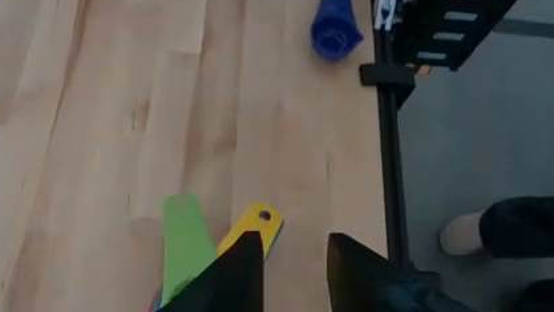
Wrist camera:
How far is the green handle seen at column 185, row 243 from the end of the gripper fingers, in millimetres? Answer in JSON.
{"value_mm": 233}

